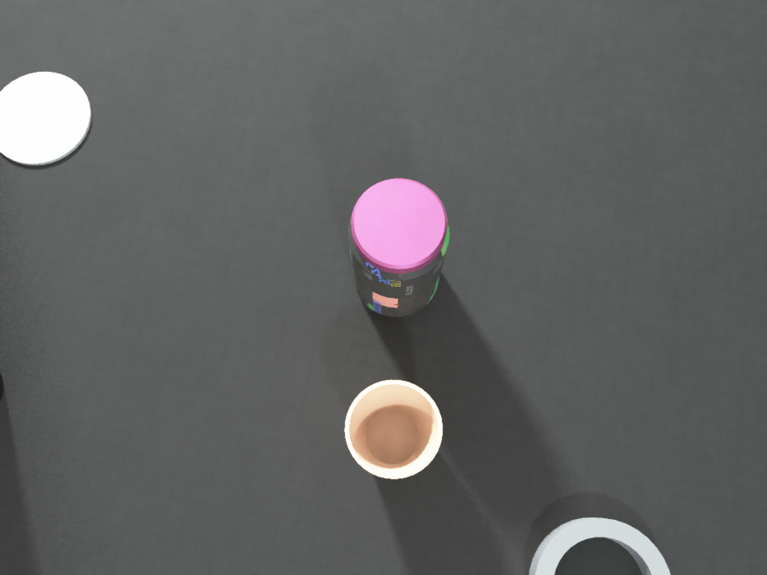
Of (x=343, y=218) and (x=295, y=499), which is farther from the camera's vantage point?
(x=343, y=218)

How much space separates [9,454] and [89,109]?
0.308 metres

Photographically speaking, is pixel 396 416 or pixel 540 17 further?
pixel 540 17

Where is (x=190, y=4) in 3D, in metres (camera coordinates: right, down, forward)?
(-0.183, -0.269, 0.729)

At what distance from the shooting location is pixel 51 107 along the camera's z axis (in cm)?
69.5

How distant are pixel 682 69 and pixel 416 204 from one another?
1.131 feet

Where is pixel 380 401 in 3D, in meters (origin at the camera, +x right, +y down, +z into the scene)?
(-0.002, 0.088, 0.591)

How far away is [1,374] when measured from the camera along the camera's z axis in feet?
2.074

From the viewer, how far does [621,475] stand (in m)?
0.612

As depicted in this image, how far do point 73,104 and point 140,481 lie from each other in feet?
1.126

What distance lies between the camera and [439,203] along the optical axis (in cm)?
52.9

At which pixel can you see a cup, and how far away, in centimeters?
[393, 429], 61.7 centimeters

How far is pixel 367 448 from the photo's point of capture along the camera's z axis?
0.607 meters

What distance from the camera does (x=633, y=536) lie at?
576 millimetres

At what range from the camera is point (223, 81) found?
27.83 inches

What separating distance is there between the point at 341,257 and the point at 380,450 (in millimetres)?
166

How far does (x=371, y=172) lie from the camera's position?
683 millimetres
